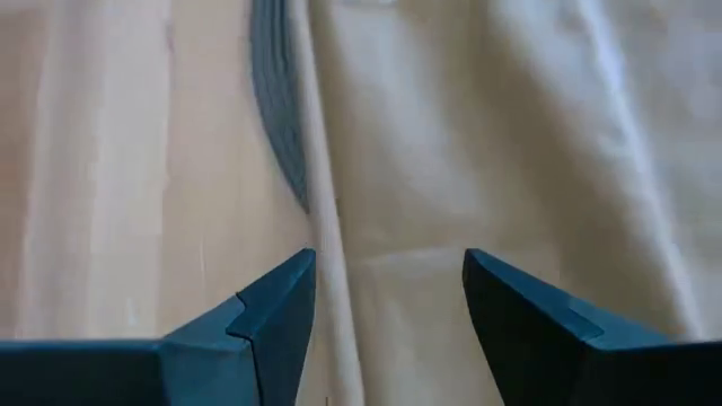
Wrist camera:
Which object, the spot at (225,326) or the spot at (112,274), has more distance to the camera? the spot at (112,274)
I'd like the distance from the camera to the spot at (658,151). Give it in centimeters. approx. 14.3 cm
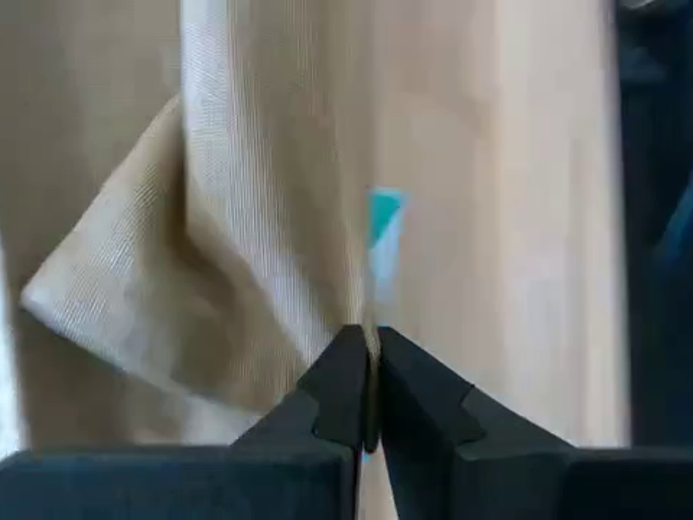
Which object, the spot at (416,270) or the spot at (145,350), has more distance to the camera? the spot at (416,270)
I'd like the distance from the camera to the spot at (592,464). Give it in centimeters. approx. 3.5 cm
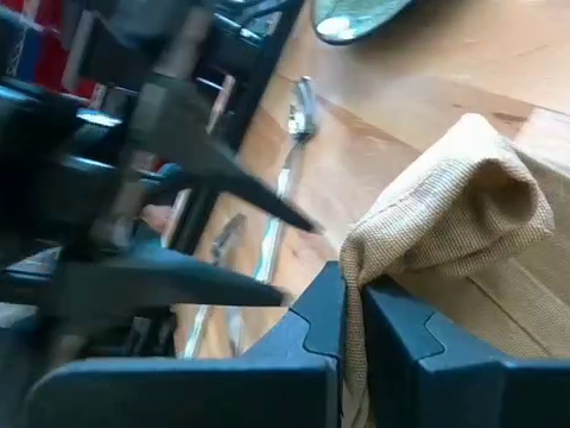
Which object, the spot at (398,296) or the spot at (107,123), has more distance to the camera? the spot at (107,123)
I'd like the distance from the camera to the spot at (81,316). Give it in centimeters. approx. 15.0 cm
